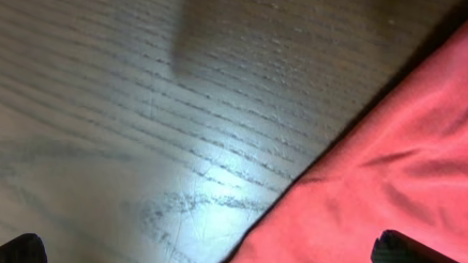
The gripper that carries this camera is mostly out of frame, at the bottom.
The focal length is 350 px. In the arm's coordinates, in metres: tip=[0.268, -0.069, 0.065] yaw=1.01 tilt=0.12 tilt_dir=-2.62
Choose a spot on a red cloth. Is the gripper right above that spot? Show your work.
Red cloth: pixel (434, 174)
Spot straight below the gripper: (224, 135)
Error right in the image ≈ 0.097 m
Error up in the image ≈ -0.012 m
Image right, in the arm's axes = (cos(yaw), sin(yaw)) = (cos(1.01), sin(1.01)) = (0.532, 0.847)
Image up, in the arm's axes = (-sin(yaw), cos(yaw)) = (-0.847, 0.532)
Move = error right * image right + error up * image up = 0.097 * (0.532, 0.847) + (-0.012) * (-0.847, 0.532) = (0.062, 0.076) m
Goal = tip + move = (0.268, -0.069) + (0.062, 0.076) = (0.330, 0.007) m
Distance to move = sqrt(0.062^2 + 0.076^2) = 0.098 m
Lined up (within 0.02 m)? 0.098 >= 0.02, so no
